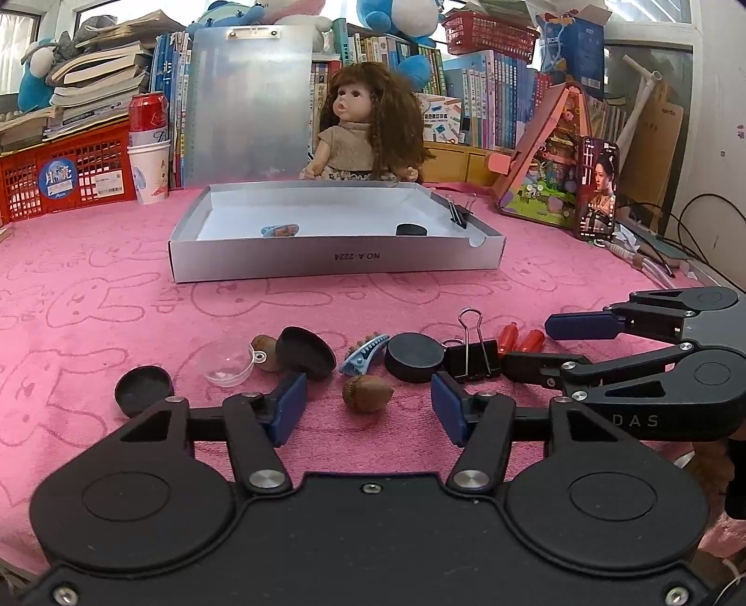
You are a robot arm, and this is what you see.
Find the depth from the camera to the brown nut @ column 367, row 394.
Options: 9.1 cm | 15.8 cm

15.8 cm

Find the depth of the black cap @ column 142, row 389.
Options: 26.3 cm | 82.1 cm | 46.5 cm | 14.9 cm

14.9 cm

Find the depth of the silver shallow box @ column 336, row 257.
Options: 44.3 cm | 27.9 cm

27.9 cm

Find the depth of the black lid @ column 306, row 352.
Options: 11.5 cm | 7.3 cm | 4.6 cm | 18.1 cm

18.1 cm

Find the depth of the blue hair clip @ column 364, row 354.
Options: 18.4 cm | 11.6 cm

18.4 cm

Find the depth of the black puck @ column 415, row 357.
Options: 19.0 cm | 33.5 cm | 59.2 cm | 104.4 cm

19.0 cm

